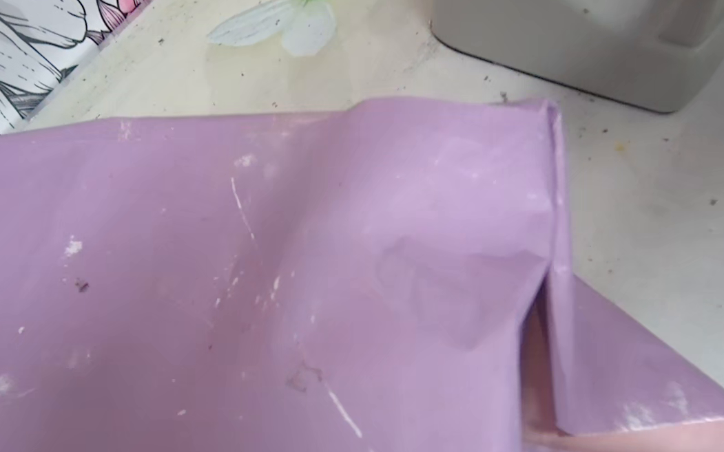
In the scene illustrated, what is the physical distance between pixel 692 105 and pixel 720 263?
0.216ft

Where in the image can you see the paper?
[239,346]

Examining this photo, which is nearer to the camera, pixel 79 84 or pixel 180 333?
pixel 180 333

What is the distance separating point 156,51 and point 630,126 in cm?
27.2

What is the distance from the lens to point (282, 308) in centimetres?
9.5

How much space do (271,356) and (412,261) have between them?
34mm

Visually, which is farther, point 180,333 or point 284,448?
point 180,333

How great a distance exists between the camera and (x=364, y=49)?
0.263 metres

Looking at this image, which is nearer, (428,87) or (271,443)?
(271,443)

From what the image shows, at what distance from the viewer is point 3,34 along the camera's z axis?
30.5 centimetres

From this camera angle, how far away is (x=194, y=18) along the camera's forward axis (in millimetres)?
314

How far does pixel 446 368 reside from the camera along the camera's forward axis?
0.265 feet

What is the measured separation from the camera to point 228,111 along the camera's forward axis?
26.3 centimetres

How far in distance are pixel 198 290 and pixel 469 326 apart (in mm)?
66

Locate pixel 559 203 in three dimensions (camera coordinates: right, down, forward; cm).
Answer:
(3.9, -0.4, 10.0)

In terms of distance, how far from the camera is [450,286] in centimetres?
9.1

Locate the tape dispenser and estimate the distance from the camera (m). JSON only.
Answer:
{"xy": [525, 10], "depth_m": 0.211}

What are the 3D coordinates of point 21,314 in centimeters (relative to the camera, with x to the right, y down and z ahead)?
(-9.8, 2.4, 12.2)

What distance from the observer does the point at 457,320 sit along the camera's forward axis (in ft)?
0.283
